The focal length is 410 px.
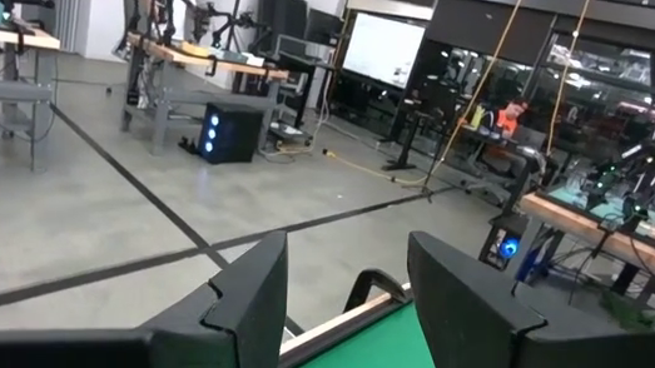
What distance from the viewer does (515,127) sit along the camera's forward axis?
12.617 feet

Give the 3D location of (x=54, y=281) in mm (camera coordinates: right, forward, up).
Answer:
(-1140, 1638, -405)

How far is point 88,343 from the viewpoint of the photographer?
0.04m

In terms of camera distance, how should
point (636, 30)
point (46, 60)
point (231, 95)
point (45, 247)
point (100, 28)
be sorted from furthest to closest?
point (100, 28)
point (636, 30)
point (231, 95)
point (46, 60)
point (45, 247)

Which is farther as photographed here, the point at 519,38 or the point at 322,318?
the point at 519,38

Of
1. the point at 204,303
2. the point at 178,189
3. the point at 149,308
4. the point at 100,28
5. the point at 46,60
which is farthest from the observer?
the point at 100,28

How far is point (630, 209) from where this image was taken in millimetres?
1845

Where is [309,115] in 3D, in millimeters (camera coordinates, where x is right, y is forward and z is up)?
(-244, 5523, 931)

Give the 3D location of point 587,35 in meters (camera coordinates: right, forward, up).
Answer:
(2.720, 4.296, 1.553)

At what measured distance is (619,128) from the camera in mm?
4179

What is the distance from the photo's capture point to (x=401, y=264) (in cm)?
267.8

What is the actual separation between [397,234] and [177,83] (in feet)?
7.28

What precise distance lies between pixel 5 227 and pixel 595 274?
3.50 metres

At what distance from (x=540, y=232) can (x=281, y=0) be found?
4026 mm

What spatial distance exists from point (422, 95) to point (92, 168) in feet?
10.17

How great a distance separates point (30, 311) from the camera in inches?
57.71

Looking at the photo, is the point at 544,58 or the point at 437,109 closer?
the point at 437,109

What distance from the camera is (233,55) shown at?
3326 mm

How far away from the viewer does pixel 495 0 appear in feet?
15.36

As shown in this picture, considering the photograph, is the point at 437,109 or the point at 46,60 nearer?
the point at 46,60

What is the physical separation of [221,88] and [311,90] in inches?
69.77

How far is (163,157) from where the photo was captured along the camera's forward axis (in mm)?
3175

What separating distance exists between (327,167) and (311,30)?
4.512 ft
